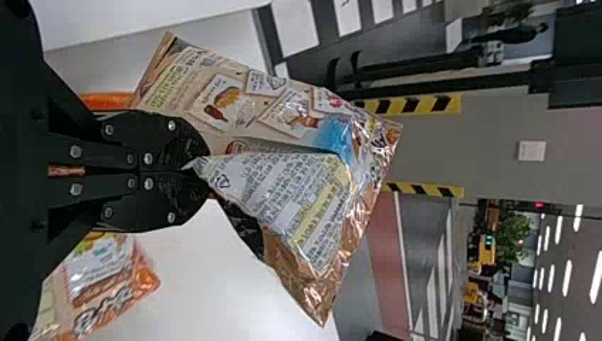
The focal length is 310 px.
Which is nearer to the camera, would you say: the point at x=359, y=43 or the point at x=464, y=313?
=> the point at x=359, y=43
Which is nearer to the camera, would you say: the point at x=581, y=326 or the point at x=367, y=246?
=> the point at x=367, y=246
Which is nearer to the camera, would you say: the point at x=401, y=91 or the point at x=415, y=33?
=> the point at x=401, y=91
Check: the point at x=413, y=274 nearer than 3 metres to camera? (Y/N)
=> N
Not the pixel distance, the real one: how far is the point at x=359, y=43 from the point at x=581, y=326?
=> 8.8 metres
Kindly provide the distance between the point at x=415, y=33 and the point at x=367, y=246.
=> 2.8 metres
How far is the point at x=464, y=313 away from the point at x=413, y=274?
=> 6.9 metres
